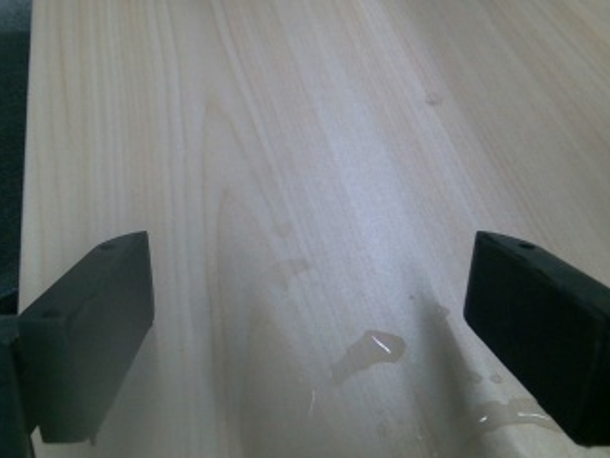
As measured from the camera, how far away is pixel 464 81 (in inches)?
6.26

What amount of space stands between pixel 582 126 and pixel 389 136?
0.214ft

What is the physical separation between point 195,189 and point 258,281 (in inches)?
1.57

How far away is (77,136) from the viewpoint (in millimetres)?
149

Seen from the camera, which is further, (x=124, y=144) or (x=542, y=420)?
(x=124, y=144)

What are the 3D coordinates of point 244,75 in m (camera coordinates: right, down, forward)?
(-0.024, -0.061, 0.162)

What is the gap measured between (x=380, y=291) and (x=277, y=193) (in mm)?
45

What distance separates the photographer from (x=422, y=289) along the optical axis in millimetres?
124

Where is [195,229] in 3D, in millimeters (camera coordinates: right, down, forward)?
(-36, 0, 132)

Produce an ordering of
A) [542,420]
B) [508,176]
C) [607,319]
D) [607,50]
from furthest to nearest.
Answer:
[607,50] > [508,176] > [542,420] > [607,319]

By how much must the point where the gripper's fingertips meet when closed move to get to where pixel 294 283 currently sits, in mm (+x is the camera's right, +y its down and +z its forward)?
(-3, 10, 11)

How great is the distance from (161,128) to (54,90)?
5.3 centimetres

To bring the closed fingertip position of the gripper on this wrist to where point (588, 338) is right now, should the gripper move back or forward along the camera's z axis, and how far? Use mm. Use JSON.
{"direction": "back", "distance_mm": 53}

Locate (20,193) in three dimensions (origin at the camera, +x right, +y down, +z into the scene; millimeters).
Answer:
(-189, -23, 259)

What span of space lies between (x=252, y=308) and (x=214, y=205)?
0.038m

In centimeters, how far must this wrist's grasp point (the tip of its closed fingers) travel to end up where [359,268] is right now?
2.2

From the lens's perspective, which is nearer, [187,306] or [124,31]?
[187,306]

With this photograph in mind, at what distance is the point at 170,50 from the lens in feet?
0.555

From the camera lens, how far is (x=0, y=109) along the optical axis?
25.8cm

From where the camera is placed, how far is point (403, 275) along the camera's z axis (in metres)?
0.125

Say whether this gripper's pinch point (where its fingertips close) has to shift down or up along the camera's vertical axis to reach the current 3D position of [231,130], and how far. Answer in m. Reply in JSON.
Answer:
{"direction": "up", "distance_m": 0.042}

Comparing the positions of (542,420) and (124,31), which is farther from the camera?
(124,31)

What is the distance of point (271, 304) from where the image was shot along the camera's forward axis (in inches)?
4.77

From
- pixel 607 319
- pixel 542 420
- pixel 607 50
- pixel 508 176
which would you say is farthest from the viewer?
pixel 607 50

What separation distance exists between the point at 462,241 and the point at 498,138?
0.140 ft

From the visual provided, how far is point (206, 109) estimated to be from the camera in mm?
154

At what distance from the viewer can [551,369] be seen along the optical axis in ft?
0.216
